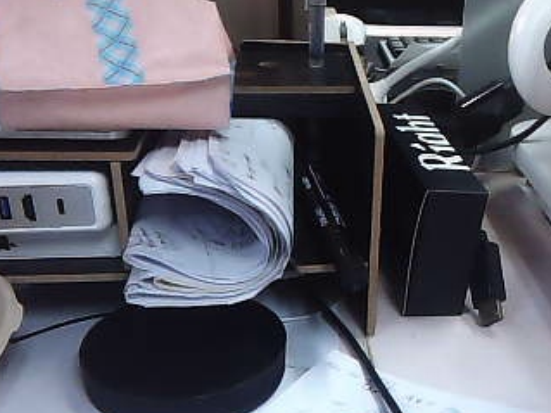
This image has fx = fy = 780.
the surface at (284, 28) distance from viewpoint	0.592 metres
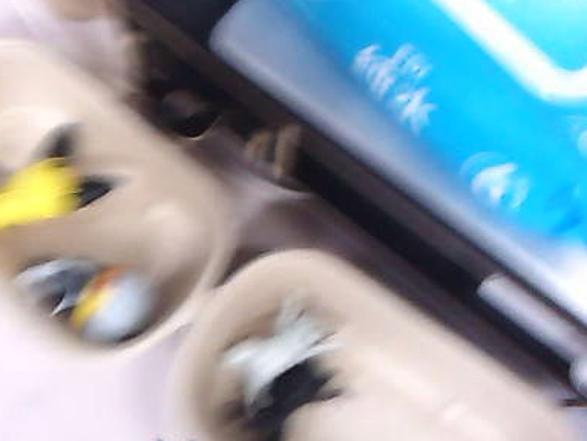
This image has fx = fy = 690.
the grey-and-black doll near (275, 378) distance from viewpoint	0.356 metres
